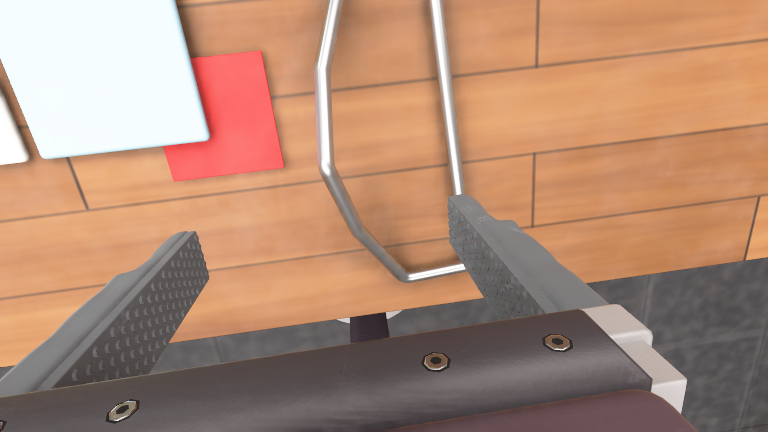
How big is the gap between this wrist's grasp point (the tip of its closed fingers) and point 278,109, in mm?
176

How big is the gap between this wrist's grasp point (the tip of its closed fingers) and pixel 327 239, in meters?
0.181

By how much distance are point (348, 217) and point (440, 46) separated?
0.145m

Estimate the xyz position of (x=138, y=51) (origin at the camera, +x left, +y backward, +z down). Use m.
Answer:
(0.173, -0.287, -0.116)

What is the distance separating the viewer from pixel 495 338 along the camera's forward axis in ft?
0.233

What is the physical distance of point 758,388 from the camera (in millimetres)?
1585

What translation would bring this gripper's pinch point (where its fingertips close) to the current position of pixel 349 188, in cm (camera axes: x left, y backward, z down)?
(0.4, -16.4, -3.3)

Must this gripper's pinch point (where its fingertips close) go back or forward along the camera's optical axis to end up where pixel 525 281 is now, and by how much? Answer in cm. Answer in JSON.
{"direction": "back", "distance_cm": 7.5}

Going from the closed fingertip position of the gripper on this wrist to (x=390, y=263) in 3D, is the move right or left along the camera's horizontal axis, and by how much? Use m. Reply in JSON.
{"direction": "right", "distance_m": 0.031}

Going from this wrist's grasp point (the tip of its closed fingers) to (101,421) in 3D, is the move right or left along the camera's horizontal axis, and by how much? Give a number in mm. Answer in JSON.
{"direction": "left", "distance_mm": 18}

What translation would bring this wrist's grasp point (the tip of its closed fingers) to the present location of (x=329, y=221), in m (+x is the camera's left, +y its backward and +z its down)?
(0.023, -0.173, -0.005)

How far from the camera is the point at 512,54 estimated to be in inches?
12.67

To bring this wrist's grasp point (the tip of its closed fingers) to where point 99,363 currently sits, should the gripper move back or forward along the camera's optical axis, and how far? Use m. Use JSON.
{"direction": "back", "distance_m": 0.079}

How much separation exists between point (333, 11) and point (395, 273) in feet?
0.696

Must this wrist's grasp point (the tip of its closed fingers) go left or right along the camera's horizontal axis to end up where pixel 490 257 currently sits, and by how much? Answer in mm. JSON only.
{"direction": "right", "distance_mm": 59}

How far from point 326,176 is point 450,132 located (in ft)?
0.378

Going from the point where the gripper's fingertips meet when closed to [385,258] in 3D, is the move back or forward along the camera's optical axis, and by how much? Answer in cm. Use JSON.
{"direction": "forward", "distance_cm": 15.8}

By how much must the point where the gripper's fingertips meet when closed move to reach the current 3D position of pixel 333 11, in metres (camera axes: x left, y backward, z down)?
(0.009, -0.090, -0.148)

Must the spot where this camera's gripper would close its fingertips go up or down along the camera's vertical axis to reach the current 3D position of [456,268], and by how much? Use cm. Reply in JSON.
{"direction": "down", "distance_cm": 3.8}

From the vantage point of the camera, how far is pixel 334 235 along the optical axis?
0.362 metres
